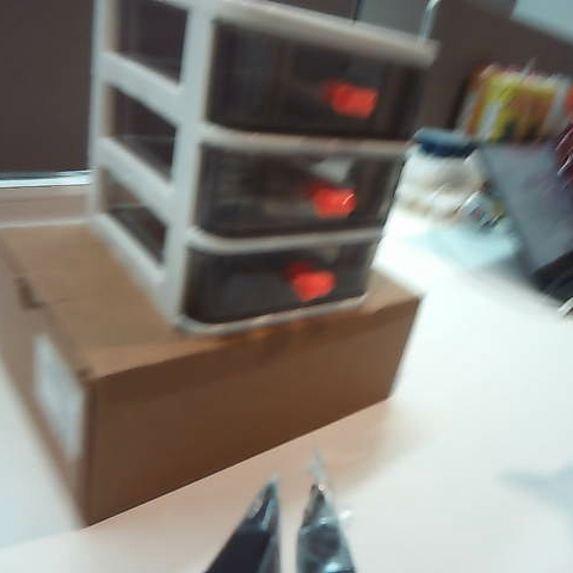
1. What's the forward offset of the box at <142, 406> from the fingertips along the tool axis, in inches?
5.6 in
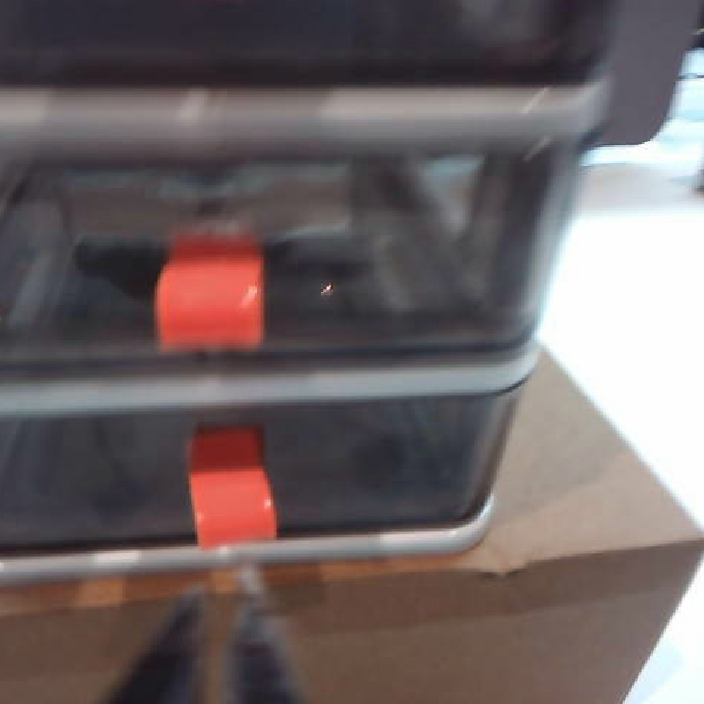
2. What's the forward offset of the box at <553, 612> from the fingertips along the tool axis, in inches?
2.3 in
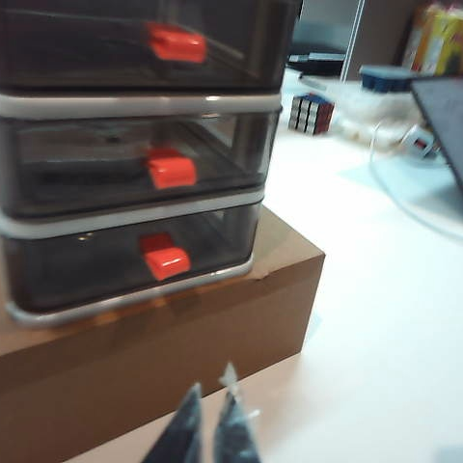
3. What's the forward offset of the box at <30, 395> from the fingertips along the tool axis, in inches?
3.2 in
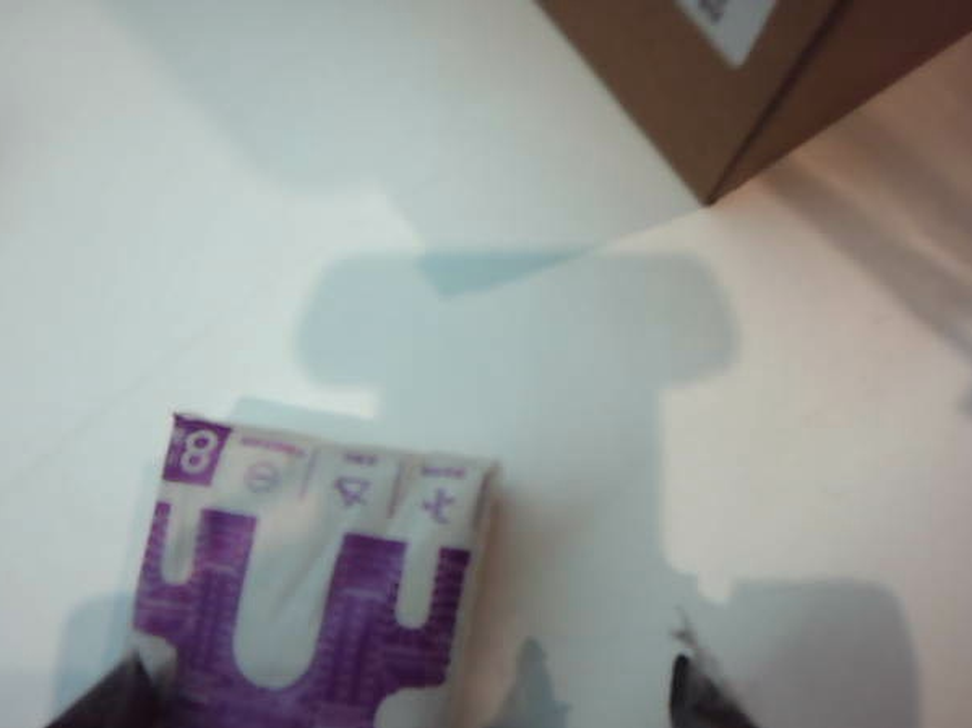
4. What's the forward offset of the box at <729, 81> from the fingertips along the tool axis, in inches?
2.5 in
